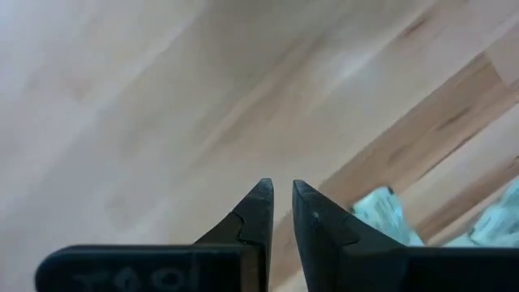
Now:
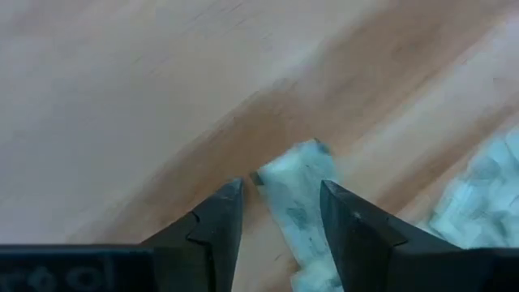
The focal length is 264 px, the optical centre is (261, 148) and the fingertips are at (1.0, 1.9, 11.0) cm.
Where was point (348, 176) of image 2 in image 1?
[406, 207]
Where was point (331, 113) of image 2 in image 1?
[395, 170]
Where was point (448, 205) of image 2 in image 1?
[486, 224]
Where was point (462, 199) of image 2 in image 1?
[498, 219]
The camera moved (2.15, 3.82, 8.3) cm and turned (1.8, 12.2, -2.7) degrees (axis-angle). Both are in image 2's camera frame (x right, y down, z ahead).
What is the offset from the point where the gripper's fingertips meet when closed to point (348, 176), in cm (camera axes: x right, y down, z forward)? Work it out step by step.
In image 1: (406, 207)
Lens distortion: small
With the camera's turn undone = (406, 207) rotated by (-1.8, -12.2, 2.7) degrees = (338, 215)
Shift in y = 215 - 176 = 39 px
Pixels from centre = 215 - 148 = 67 px
Depth = (focal length * move down - pixels from centre * move ahead) / shift = (264 * 3.82 - 67 * 8.3) / 39 = (1008.48 - 556.1) / 39 = 452.38 / 39 = 11.6 cm
Right of the camera = (x - centre x) * depth / focal length = (348 - 261) * 11.6 / 264 = 3.8 cm
Down from the camera = (y - centre y) * depth / focal length = (176 - 148) * 11.6 / 264 = 1.2 cm
From the fingertips = (right, down, depth) - fingertips = (3.8, 1.2, 11.6) - (1.0, 1.9, 11.0) = (2.8, -0.7, 0.6) cm
Between the fingers? maybe
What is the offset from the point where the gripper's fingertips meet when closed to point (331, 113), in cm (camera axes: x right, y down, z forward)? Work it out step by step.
In image 1: (395, 170)
Lens distortion: small
With the camera's turn undone = (395, 170) rotated by (-1.8, -12.2, 2.7) degrees = (329, 181)
Shift in y = 181 - 113 = 68 px
Pixels from centre = 181 - 148 = 33 px
Depth = (focal length * move down - pixels from centre * move ahead) / shift = (264 * 3.82 - 33 * 8.3) / 68 = (1008.48 - 273.9) / 68 = 734.58 / 68 = 10.8 cm
Right of the camera = (x - centre x) * depth / focal length = (331 - 261) * 10.8 / 264 = 2.9 cm
Down from the camera = (y - centre y) * depth / focal length = (113 - 148) * 10.8 / 264 = -1.4 cm
From the fingertips = (right, down, depth) - fingertips = (2.9, -1.4, 10.8) - (1.0, 1.9, 11.0) = (1.9, -3.3, -0.2) cm
Between the fingers? no
